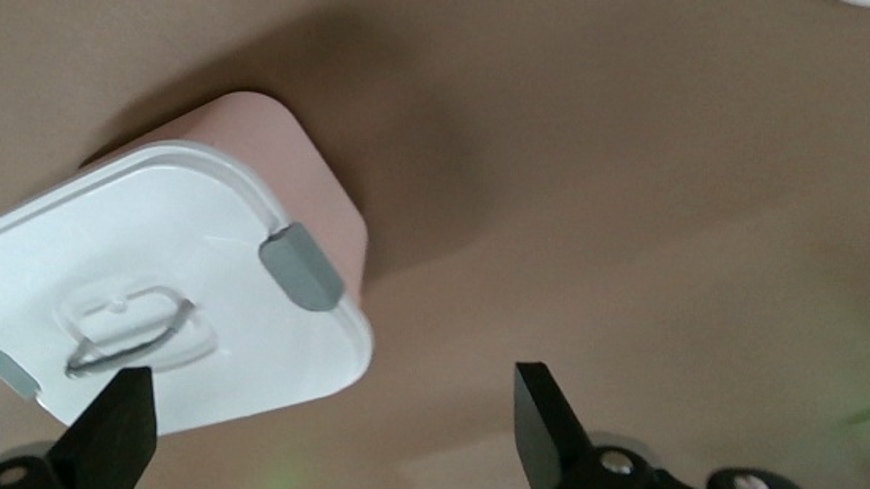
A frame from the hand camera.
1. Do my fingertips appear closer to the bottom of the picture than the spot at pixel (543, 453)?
no
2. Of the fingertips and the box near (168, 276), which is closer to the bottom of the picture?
the fingertips
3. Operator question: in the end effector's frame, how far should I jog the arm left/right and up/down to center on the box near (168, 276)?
130 millimetres to the left, 56 millimetres down
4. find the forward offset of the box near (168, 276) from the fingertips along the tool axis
257 millimetres
